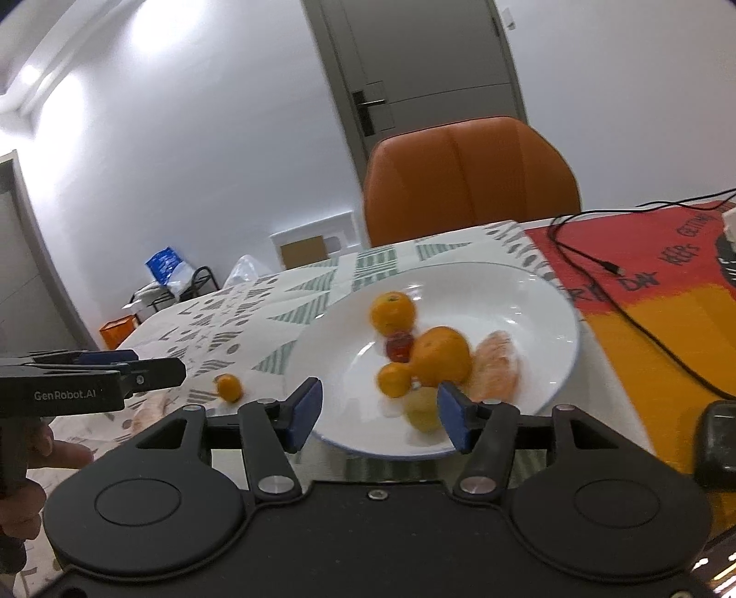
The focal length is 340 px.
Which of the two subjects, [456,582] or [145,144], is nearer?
[456,582]

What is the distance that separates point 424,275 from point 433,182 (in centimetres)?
45.9

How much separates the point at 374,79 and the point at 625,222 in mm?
1397

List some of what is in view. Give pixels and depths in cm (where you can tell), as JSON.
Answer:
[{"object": "peeled orange", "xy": [495, 366], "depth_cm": 19.9}, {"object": "small dark red fruit", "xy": [399, 346], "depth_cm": 25.4}, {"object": "black cable", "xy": [609, 266]}, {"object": "white plate", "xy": [529, 295], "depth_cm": 24.2}, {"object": "small orange fruit", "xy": [394, 380], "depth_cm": 22.2}, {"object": "yellow-green fruit", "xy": [422, 408], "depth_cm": 19.0}]

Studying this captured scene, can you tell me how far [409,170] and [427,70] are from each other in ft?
3.40

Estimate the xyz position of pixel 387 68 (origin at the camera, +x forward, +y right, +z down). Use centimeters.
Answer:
(132.5, 4.2, -109.8)

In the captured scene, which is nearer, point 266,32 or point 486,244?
point 486,244

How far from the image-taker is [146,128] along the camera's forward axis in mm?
1463

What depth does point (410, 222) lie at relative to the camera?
682mm

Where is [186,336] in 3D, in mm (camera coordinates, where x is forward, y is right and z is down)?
(430, -270, 44)

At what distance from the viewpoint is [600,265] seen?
1.016 ft

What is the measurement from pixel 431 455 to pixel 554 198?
678mm

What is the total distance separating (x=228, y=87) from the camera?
1.38m

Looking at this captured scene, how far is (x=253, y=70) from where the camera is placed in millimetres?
1336

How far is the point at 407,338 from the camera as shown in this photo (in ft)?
0.84

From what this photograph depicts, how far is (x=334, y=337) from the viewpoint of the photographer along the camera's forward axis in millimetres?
283

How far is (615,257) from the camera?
31.6 centimetres

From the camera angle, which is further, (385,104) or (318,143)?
(318,143)
